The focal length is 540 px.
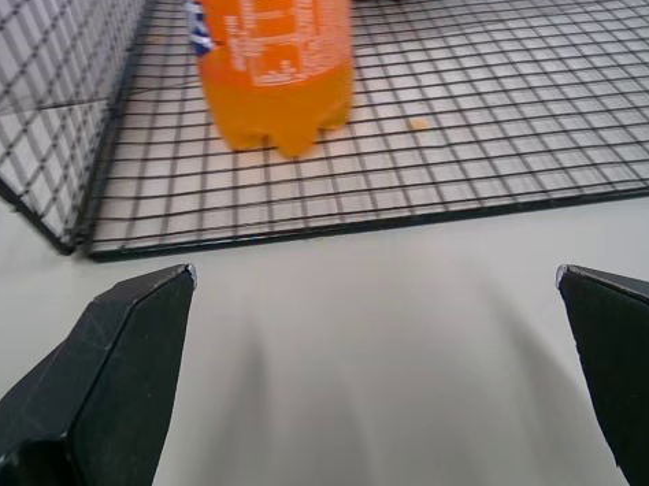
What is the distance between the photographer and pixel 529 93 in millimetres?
252

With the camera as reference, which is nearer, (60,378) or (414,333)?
(60,378)

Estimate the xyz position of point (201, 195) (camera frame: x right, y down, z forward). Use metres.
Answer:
(-0.047, -0.019, 0.212)

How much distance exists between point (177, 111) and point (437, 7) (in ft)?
0.570

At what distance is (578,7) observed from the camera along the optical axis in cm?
32.3

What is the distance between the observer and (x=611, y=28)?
0.301 metres

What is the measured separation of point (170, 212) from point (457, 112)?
132mm

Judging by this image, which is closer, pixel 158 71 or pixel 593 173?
pixel 593 173

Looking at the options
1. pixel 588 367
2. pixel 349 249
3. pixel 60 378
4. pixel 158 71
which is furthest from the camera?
pixel 158 71

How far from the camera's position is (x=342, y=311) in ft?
0.542

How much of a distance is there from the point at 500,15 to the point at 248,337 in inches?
10.11

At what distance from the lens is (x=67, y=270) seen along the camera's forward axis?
0.186 meters

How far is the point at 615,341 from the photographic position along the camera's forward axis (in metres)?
0.084

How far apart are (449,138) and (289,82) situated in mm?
74

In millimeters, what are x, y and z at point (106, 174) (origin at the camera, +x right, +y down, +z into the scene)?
(-89, -28, 222)

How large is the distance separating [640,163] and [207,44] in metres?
0.170

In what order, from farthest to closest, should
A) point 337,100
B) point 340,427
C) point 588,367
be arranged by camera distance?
point 337,100, point 340,427, point 588,367

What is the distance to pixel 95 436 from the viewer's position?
0.064 meters

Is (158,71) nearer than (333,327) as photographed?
No

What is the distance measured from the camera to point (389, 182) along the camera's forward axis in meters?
0.211

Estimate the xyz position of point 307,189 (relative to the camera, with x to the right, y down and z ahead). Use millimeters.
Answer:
(-7, -21, 211)

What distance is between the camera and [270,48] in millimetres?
190

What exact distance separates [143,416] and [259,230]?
122mm
